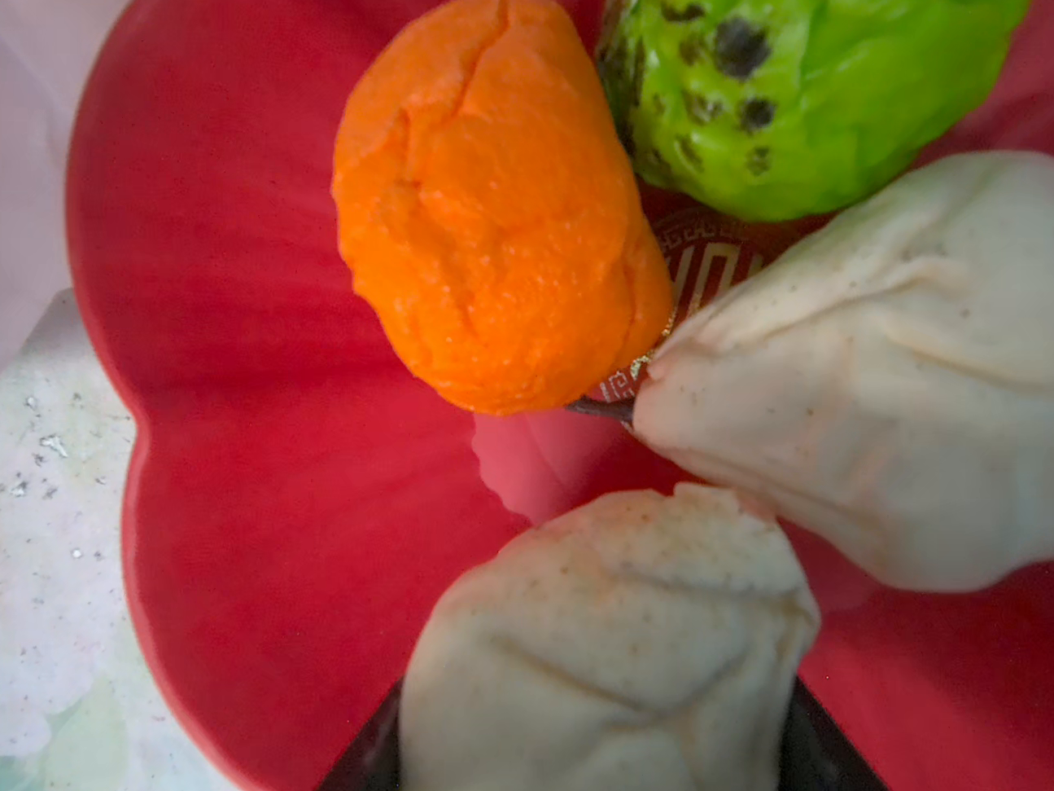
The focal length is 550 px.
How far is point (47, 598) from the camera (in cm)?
18.3
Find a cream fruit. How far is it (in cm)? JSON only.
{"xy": [978, 364], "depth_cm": 7.4}
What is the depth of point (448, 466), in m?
0.146
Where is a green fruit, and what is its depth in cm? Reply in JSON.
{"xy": [825, 42], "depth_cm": 6.9}
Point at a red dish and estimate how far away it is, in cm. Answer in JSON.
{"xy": [250, 314], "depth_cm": 12.3}
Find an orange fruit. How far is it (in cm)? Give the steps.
Position in the image: (496, 212)
Edge pixels: (346, 263), (627, 159)
Size in the image = √((627 - 346)² + (263 - 159)²) = 300 px
Actual size ≈ 4.6 cm
Distance = focal length × actual size / size in the image = 550 × 4.6 / 300 = 8.4 cm
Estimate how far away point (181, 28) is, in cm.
10.3
